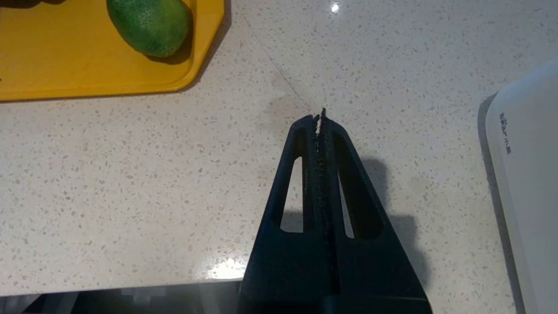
Prompt: Which one is closer to the lens, the spot at pixel (x=539, y=117) or the spot at pixel (x=144, y=213), in this image? Tell me briefly.
Response: The spot at pixel (x=539, y=117) is closer.

Prompt: what's the real distance the spot at pixel (x=144, y=213) to the spot at pixel (x=89, y=220)
Use inches. Tell me briefly.
Response: That's roughly 1.9 in.

Prompt: Camera distance of the spot at pixel (x=308, y=20)? Use inches. Tell me briefly.
Response: It's 13.5 in away.

Prompt: Depth to the spot at pixel (x=89, y=220), please. Use inches. Tell me briefly.
Response: About 11.8 in.

Prompt: The spot at pixel (x=383, y=82) to the spot at pixel (x=0, y=234), how far? Use inches. Tell me briefly.
Response: approx 14.4 in

Prompt: What's the camera's distance to the spot at pixel (x=383, y=82)? Use inches. Tell me briefly.
Response: I'd estimate 13.0 in.

Prompt: Would you say the spot at pixel (x=154, y=66) lies more than 20 in from where the camera is?
Response: nope

